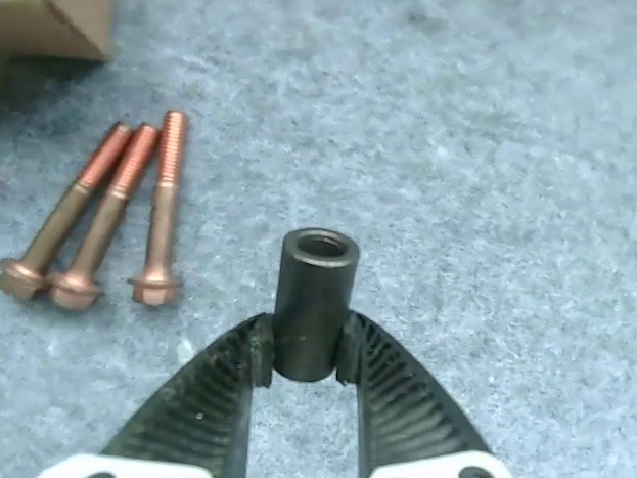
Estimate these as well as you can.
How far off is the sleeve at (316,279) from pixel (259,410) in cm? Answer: 10.9 centimeters
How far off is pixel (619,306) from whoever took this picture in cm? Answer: 19.9 centimeters
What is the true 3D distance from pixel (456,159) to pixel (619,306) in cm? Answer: 9.7 centimeters
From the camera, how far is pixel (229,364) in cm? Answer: 10.4 centimeters
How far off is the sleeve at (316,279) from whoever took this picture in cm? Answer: 10.6 centimeters
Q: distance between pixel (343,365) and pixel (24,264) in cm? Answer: 13.2 centimeters
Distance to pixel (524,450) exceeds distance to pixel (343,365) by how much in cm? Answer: 8.3 centimeters
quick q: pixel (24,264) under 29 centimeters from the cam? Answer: yes
